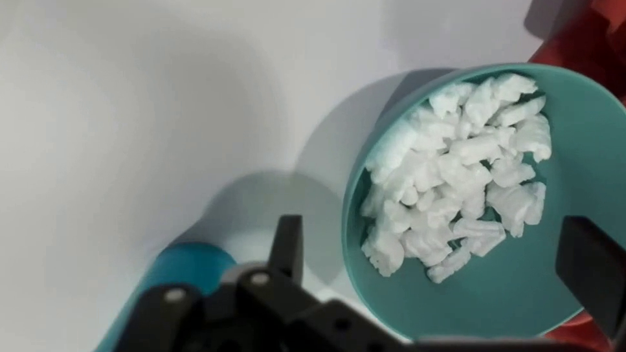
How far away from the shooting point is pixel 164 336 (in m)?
0.095

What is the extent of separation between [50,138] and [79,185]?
1.20 inches

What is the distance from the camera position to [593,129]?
0.258 metres

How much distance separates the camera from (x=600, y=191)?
0.904ft

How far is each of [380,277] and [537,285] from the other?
0.337 feet

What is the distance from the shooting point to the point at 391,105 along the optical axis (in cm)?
28.3

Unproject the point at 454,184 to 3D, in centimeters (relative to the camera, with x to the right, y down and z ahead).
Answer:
(8.4, 0.5, 27.7)

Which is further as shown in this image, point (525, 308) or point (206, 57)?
point (525, 308)

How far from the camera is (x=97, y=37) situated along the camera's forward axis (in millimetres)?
257

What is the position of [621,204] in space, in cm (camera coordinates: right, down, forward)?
(17.9, 1.6, 26.5)

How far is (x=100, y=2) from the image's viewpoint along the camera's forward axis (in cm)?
25.1

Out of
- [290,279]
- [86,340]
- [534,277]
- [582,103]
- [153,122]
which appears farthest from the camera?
[86,340]

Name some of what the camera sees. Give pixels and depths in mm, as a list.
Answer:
- bowl (524,289): 299 mm

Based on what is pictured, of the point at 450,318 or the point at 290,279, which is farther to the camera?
the point at 450,318

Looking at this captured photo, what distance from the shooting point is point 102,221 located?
29.8cm

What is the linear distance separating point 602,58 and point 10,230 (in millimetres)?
364

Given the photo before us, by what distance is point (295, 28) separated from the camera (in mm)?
262
